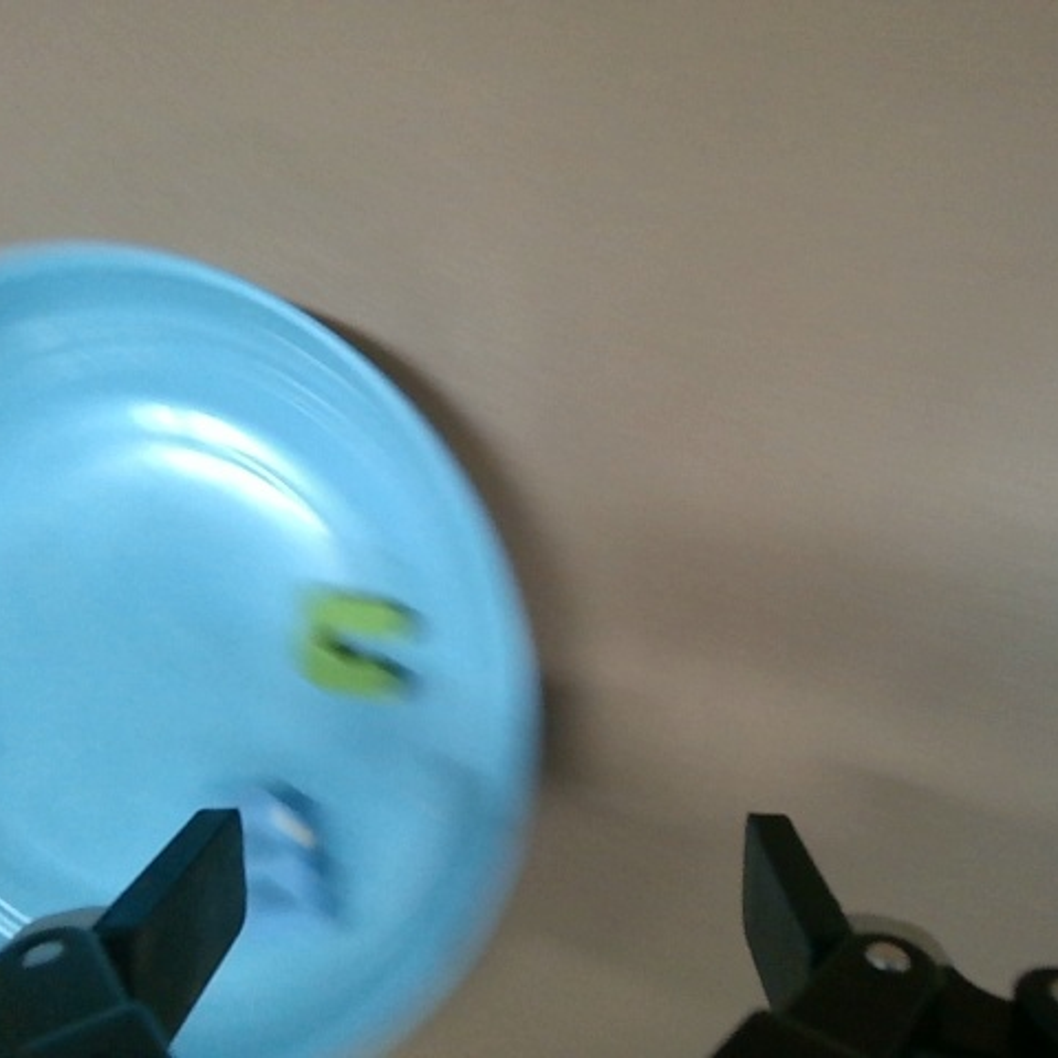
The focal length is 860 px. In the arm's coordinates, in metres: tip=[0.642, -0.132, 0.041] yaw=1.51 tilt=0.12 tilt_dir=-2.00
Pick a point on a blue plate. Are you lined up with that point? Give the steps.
Blue plate: pixel (166, 567)
Spot straight below the gripper: (509, 822)
Offset right in the picture: about -0.086 m
Offset up in the picture: about 0.055 m
Picture right, in the arm's axes = (cos(yaw), sin(yaw)) = (cos(1.51), sin(1.51)) = (0.061, 0.998)
Picture up, in the arm's axes = (-sin(yaw), cos(yaw)) = (-0.998, 0.061)
Move = offset right * picture right + offset up * picture up = -0.086 * (0.061, 0.998) + 0.055 * (-0.998, 0.061) = (-0.060, -0.082) m
Target = tip + move = (0.642, -0.132) + (-0.060, -0.082) = (0.582, -0.214) m
Distance to move = sqrt((-0.060)^2 + (-0.082)^2) = 0.102 m
Lined up (within 0.02 m)? 0.102 >= 0.02, so no
